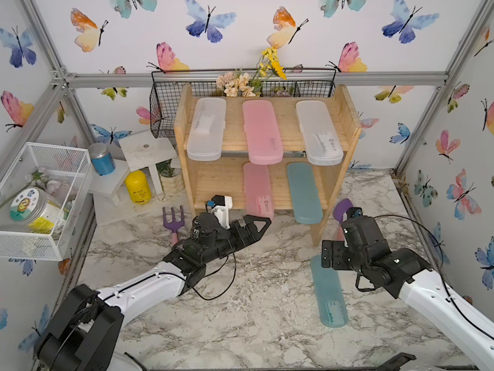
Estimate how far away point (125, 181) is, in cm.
101.9
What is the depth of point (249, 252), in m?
1.01
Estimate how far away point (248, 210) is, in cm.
83.3
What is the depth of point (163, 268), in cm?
60.9
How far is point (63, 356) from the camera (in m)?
0.44
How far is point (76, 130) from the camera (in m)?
1.08
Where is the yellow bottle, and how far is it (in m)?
(140, 192), 1.060 m
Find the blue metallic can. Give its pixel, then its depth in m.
(102, 160), 0.973 m
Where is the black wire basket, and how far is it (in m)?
(165, 87), 0.954 m
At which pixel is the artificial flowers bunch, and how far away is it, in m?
(236, 83), 0.829 m
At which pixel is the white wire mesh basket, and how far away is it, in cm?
(37, 213), 63.7 cm
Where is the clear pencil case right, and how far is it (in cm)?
(321, 142), 67.1 cm
